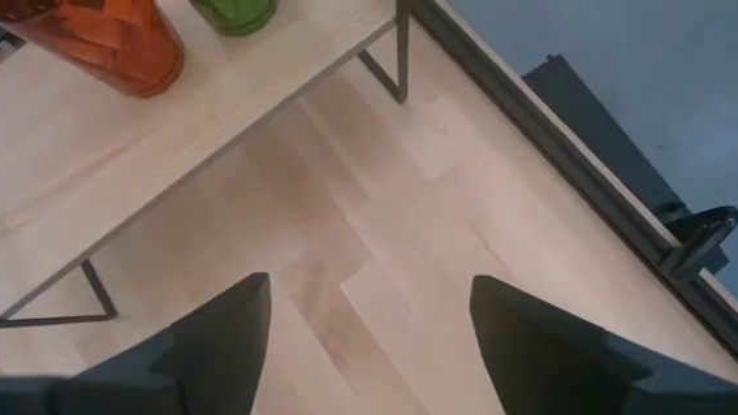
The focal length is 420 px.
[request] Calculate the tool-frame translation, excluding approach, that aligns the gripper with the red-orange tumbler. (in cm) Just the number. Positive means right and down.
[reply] -15, -8
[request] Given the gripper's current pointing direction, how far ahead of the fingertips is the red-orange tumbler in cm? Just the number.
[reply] 20
